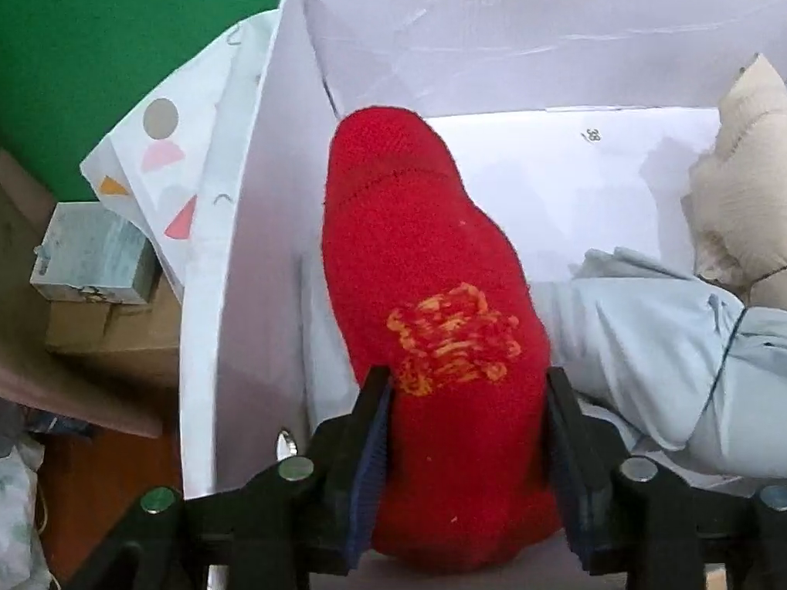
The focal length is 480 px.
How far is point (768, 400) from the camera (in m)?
0.13
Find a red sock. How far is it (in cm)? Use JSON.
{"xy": [429, 306], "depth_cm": 10.5}
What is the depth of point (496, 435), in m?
0.09
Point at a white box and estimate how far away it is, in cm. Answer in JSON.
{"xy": [240, 275], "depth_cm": 12.4}
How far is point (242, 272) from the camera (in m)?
0.12
